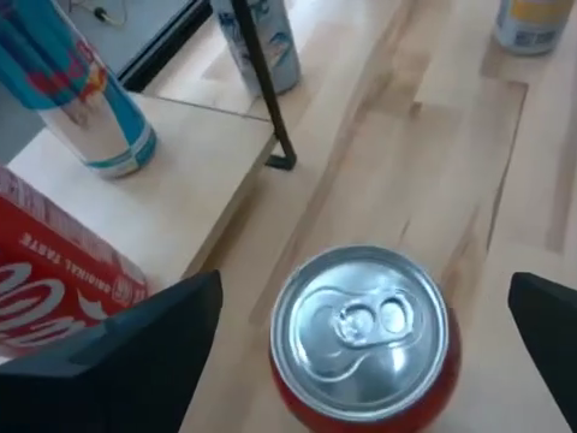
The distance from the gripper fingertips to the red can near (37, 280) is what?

12.6 centimeters

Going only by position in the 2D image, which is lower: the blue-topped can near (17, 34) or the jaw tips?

the jaw tips

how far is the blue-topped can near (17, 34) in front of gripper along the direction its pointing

11.1 centimeters

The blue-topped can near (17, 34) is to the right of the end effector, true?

nope

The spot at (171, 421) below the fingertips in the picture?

yep

